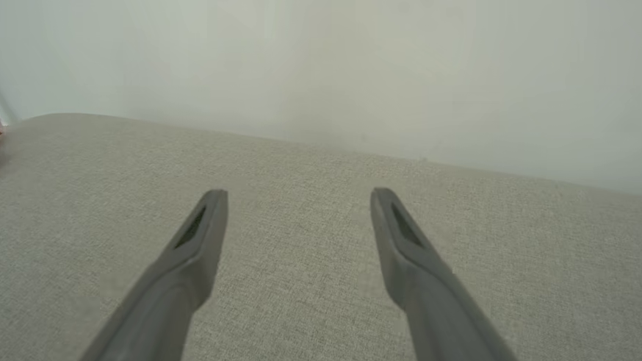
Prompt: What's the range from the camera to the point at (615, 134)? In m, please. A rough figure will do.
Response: 0.39 m.

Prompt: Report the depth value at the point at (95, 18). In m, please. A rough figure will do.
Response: 0.57 m.

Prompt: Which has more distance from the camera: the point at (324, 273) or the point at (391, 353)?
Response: The point at (324, 273).

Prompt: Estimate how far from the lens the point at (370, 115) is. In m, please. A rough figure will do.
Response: 0.49 m.

